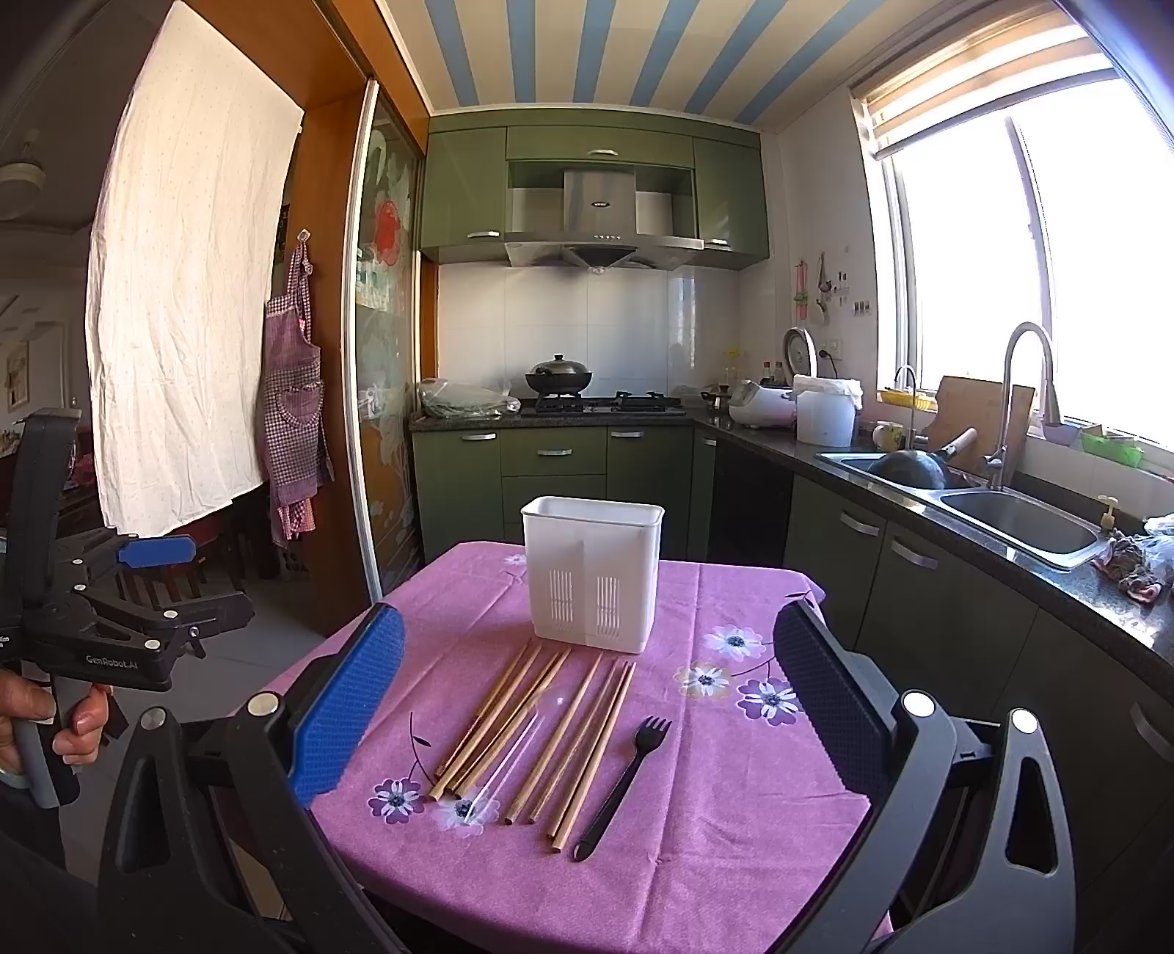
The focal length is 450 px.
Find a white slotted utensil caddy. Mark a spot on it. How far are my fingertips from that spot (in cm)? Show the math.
Where the fingertips would meet: pixel (586, 609), depth: about 12.9 cm
White slotted utensil caddy: pixel (590, 580), depth: about 47.0 cm
Ahead = object depth - fingertip depth = 47.0 - 12.9 = 34.1 cm
Right of the fingertips: about 0.7 cm
Down from the fingertips: about 6.5 cm
Straight-line distance = sqrt(ahead^2 + right^2 + down^2) = sqrt(34.1^2 + 0.7^2 + 6.5^2) = 34.7 cm
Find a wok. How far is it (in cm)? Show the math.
Pixel: (559, 377)
Edge pixels: (538, 395), (578, 362)
Apparent span = sqrt((578 - 538)^2 + (395 - 362)^2) = 52 px
Physical span: about 25.2 cm
Depth = focal length * physical span / apparent span = 450 * 25.2 / 52 = 218.1 cm
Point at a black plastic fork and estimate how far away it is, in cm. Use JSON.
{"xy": [623, 778], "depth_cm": 30.9}
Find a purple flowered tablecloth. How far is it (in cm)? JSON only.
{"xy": [734, 806], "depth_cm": 27.0}
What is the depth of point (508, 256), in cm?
215.5
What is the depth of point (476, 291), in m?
2.309
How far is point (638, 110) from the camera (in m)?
1.727
